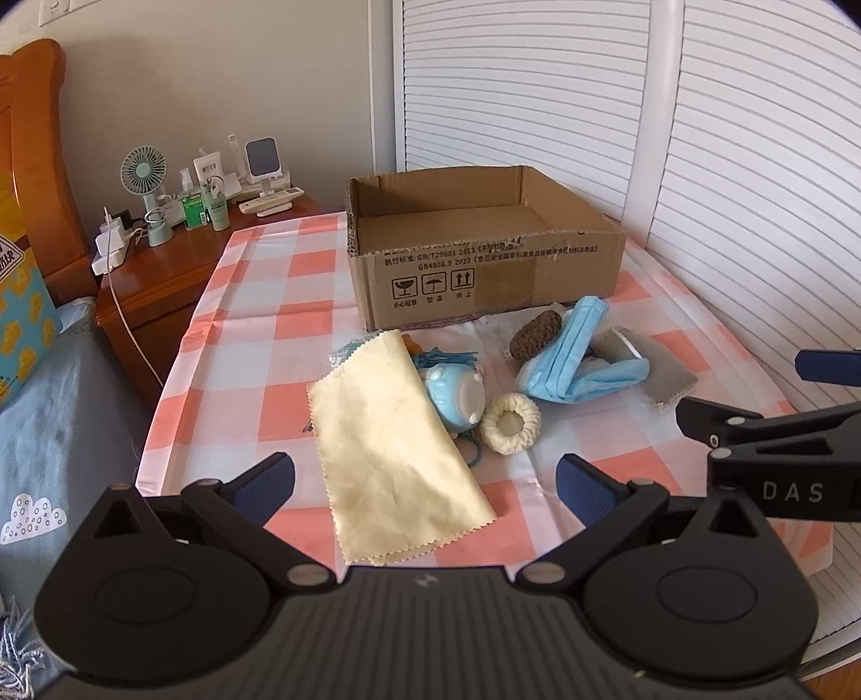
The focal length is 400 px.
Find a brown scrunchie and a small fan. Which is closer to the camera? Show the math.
Brown scrunchie: pixel (542, 329), depth ≈ 28.6 cm
Small fan: pixel (145, 166), depth ≈ 58.5 cm
Compare the depths: 28.6 < 58.5
Closer: brown scrunchie
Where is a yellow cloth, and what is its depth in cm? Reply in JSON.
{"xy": [404, 494], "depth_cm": 23.5}
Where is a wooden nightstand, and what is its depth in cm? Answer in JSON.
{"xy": [160, 285], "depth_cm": 55.3}
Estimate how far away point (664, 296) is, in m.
0.389
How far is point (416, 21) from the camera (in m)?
0.729
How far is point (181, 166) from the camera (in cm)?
77.0
